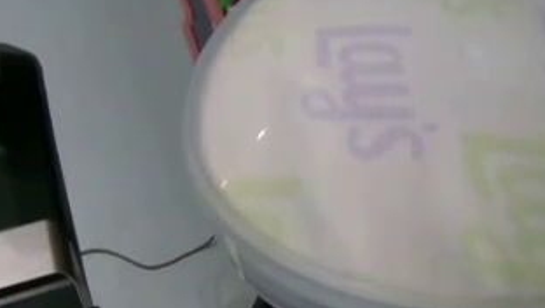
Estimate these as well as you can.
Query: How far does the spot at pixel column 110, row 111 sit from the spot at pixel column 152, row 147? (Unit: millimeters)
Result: approx. 163 millimeters
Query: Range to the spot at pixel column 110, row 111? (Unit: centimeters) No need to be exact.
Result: approx. 150 centimeters
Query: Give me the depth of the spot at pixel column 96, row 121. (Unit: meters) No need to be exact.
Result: approx. 1.49 meters
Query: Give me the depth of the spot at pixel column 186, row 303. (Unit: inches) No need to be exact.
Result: approx. 48 inches
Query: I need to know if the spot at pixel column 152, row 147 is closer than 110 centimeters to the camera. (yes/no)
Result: no
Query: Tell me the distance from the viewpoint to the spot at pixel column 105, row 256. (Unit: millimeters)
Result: approx. 1305 millimeters
